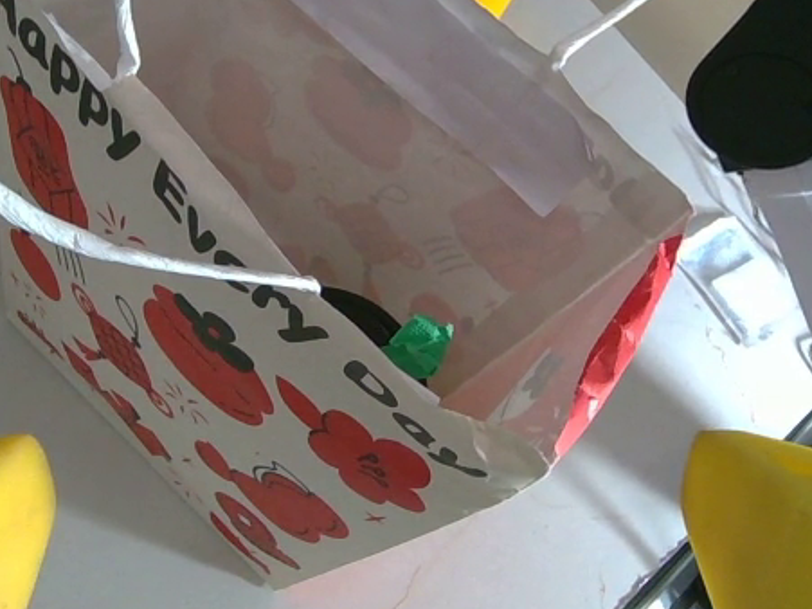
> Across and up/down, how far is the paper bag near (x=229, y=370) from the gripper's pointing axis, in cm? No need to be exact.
left 4 and down 7
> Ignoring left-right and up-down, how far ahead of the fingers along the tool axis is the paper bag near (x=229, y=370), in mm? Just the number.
106
